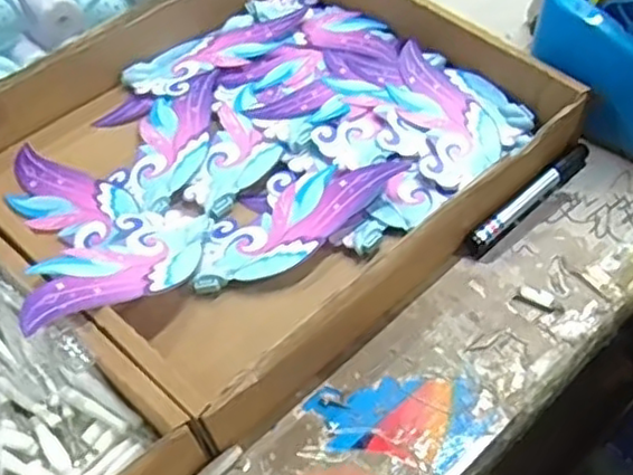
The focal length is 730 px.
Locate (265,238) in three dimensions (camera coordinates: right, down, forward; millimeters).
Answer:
(-35, 2, 540)

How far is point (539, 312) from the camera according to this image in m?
0.491

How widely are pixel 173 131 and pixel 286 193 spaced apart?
0.385ft

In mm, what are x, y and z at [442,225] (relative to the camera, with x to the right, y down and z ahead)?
(87, -8, 497)

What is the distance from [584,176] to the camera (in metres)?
0.565

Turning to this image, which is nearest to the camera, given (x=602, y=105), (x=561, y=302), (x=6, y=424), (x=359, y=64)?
(x=6, y=424)

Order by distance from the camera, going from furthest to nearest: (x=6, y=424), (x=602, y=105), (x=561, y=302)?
(x=602, y=105)
(x=561, y=302)
(x=6, y=424)

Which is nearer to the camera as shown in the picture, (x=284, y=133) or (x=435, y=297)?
(x=435, y=297)

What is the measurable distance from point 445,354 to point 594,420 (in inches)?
27.45

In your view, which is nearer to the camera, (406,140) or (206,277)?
(206,277)

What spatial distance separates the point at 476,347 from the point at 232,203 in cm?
21.4

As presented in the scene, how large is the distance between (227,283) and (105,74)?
247 mm

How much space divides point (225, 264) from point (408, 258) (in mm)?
135

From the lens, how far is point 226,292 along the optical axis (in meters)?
0.524

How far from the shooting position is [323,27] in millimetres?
688

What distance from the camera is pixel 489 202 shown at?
0.521 m

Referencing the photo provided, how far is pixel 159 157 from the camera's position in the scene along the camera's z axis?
1.972ft

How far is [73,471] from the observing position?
421 millimetres

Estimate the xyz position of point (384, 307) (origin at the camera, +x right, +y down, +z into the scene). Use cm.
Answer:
(4.6, 4.7, 48.2)

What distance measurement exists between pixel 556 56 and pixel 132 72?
35.9 cm

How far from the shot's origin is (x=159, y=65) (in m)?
0.680

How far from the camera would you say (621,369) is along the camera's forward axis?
974 mm

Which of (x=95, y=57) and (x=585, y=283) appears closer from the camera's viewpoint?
(x=585, y=283)
